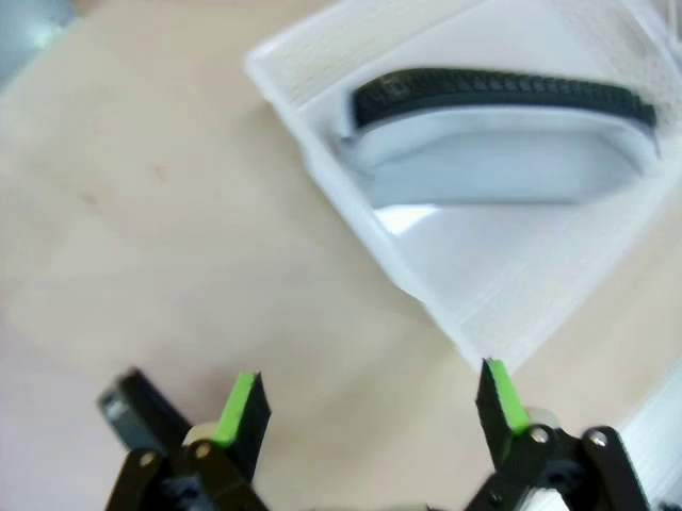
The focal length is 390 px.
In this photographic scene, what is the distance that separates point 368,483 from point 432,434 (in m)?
0.061

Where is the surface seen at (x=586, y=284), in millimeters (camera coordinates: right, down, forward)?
(199, 19, 270)

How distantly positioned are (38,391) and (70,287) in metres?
0.099

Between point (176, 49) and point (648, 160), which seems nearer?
point (648, 160)

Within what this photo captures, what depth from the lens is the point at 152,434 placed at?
20.3 centimetres

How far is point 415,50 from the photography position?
26.1 centimetres

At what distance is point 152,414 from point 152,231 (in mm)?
125

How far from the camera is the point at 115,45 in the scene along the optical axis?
0.254 metres

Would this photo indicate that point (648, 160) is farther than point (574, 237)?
No

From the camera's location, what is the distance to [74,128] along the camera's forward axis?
0.249 meters

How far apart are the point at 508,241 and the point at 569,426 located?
17.4 centimetres

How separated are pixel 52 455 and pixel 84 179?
23.8cm

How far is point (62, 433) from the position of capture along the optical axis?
9.40 inches

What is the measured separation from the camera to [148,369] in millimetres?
247

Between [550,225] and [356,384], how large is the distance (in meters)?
0.187

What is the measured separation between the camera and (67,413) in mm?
240

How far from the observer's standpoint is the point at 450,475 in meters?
0.263

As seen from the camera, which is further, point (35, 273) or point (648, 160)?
point (35, 273)

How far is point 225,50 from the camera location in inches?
10.13

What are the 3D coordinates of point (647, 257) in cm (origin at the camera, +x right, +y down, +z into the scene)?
(27.8, -0.4, 27.4)

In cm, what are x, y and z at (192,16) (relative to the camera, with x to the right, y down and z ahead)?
(-12.3, -20.3, 25.8)
